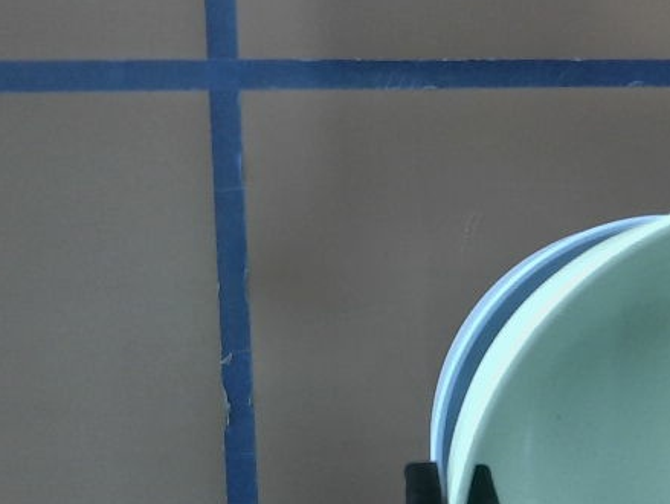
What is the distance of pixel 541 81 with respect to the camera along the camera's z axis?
0.244 meters

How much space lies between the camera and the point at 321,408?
0.249m

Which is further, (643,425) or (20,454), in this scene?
(20,454)

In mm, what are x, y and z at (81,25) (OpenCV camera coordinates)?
(-80, -72, 231)

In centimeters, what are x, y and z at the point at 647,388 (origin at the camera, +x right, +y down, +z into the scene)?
(8.1, 3.6, 17.8)

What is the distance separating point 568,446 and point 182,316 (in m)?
0.131

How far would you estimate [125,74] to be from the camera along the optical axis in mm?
234

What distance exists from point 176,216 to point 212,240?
0.047 ft

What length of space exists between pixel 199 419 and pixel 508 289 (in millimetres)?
115

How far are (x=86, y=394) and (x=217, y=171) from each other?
86mm

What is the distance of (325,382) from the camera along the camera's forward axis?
0.814 ft

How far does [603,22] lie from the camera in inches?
9.60

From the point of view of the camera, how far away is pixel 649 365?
0.177 m

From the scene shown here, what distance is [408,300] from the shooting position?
0.247 meters

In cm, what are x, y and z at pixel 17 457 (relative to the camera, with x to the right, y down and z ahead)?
(-10.5, 6.8, 24.3)

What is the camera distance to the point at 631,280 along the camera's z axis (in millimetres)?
168

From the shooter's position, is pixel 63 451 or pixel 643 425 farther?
pixel 63 451

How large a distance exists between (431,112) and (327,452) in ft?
0.409

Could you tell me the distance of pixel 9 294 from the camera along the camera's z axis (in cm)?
23.8

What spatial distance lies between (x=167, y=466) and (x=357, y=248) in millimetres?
99
